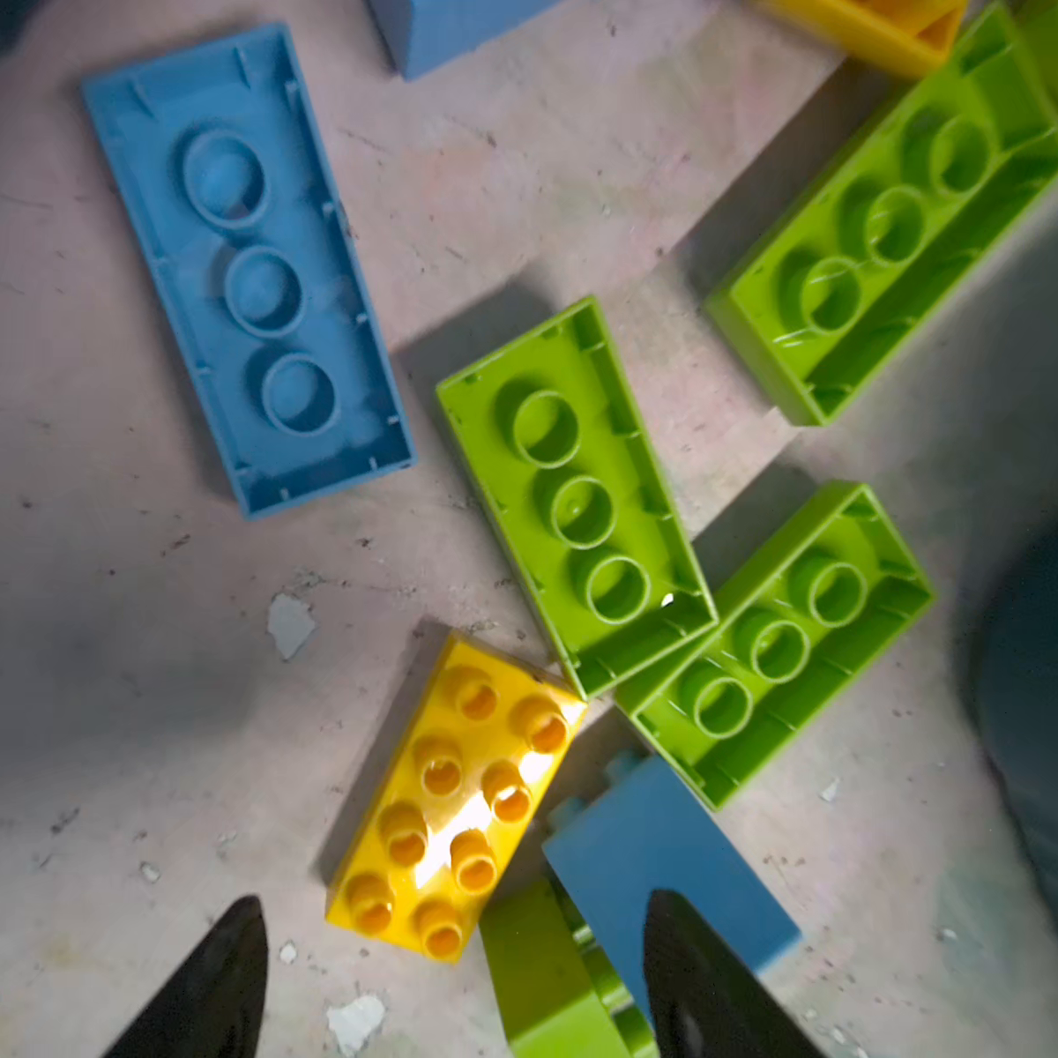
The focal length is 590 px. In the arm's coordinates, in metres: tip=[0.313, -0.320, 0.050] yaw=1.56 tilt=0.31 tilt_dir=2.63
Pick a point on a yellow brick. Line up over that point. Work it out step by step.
Yellow brick: at (452, 798)
Going straight down, the gripper lands at: (428, 810)
Offset right in the image ≈ 0.005 m
Offset up in the image ≈ 0.000 m
Image right, in the arm's axes = (cos(yaw), sin(yaw)) = (cos(1.56), sin(1.56)) = (0.011, 1.000)
Image up, in the arm's axes = (-sin(yaw), cos(yaw)) = (-1.000, 0.011)
Move = offset right · image right + offset up · image up = 0.005 · (0.011, 1.000) + 0.000 · (-1.000, 0.011) = (0.000, 0.005) m
Target = tip + move = (0.313, -0.320) + (0.000, 0.005) = (0.313, -0.315) m
Distance to move = √(0.000² + 0.005²) = 0.005 m
Lined up before moving (within 0.02 m)? 0.005 < 0.02, so yes
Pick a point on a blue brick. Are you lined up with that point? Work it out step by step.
Blue brick: at (654, 851)
Going straight down, the gripper lands at: (428, 810)
Offset right in the image ≈ 0.044 m
Offset up in the image ≈ -0.007 m
Image right, in the arm's axes = (cos(yaw), sin(yaw)) = (cos(1.56), sin(1.56)) = (0.011, 1.000)
Image up, in the arm's axes = (-sin(yaw), cos(yaw)) = (-1.000, 0.011)
Move = offset right · image right + offset up · image up = 0.044 · (0.011, 1.000) + (-0.007) · (-1.000, 0.011) = (0.007, 0.044) m
Target = tip + move = (0.313, -0.320) + (0.007, 0.044) = (0.320, -0.276) m
Distance to move = √(0.007² + 0.044²) = 0.045 m
Lined up (within 0.02 m)? 0.045 ≥ 0.02, so no
